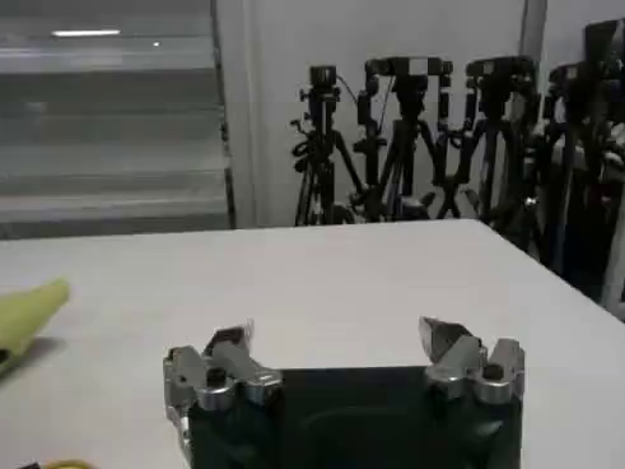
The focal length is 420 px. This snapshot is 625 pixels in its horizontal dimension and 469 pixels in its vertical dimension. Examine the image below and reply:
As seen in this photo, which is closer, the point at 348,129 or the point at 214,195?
the point at 214,195

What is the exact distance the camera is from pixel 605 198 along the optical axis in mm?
1163

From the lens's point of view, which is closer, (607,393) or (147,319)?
(607,393)

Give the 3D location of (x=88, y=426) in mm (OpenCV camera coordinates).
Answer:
(-157, 134, 298)

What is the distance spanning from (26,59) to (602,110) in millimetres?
1504

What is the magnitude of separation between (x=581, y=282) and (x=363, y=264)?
3.766 ft

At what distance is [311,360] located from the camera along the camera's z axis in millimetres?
359

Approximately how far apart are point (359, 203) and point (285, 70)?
63.5 centimetres

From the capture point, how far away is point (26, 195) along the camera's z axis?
1228 mm

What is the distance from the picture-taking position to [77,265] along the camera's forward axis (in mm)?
579

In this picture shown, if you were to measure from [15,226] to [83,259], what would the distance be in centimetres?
107.8

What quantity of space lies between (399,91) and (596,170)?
1.982 ft

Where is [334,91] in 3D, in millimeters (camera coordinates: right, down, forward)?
(58, -370, 1099)

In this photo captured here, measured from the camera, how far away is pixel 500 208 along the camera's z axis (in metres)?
1.25

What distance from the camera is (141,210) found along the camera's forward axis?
1.11 m

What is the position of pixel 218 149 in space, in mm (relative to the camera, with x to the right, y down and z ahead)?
(-317, -286, 1451)

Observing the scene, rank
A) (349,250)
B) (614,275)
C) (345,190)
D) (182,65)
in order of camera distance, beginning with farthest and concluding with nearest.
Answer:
(345,190) → (614,275) → (182,65) → (349,250)

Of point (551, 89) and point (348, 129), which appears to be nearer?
point (551, 89)

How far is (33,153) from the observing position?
4.702 ft

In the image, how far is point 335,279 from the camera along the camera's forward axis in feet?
1.67

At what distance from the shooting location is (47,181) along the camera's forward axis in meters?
1.38

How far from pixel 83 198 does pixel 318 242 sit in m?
0.86

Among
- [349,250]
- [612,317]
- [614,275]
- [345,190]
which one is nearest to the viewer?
[612,317]
